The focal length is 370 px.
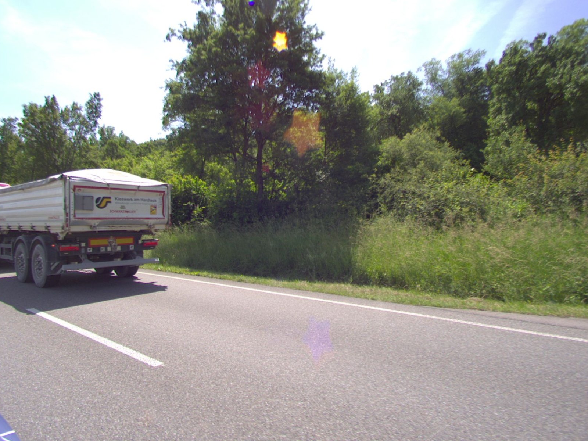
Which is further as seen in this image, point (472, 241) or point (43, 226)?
point (472, 241)

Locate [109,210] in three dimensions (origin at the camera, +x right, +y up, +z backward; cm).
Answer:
(-320, 17, -617)

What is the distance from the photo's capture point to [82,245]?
23.1 ft

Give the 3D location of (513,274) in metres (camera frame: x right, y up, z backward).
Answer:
(5.14, -1.23, -9.03)

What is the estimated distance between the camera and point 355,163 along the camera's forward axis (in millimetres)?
18061

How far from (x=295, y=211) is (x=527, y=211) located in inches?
409

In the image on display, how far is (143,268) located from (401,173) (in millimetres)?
11404

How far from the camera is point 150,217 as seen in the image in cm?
692

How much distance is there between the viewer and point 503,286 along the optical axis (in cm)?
894

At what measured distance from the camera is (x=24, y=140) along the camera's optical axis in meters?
48.7

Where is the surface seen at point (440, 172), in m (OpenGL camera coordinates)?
(5.87, 1.90, -15.21)

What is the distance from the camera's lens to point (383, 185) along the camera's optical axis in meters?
15.2

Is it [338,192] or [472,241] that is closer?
[472,241]

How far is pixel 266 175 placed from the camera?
2196 centimetres

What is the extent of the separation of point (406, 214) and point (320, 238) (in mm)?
3435

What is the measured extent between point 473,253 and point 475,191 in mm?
2867

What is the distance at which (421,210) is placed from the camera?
1373 cm

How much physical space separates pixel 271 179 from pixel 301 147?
2.51 metres

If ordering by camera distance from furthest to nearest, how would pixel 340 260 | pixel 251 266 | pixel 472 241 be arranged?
1. pixel 251 266
2. pixel 340 260
3. pixel 472 241

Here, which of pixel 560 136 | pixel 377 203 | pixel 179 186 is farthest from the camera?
pixel 560 136

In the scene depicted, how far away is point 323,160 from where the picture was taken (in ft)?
70.0

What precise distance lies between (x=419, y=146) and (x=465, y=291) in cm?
801

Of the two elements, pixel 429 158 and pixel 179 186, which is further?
pixel 429 158
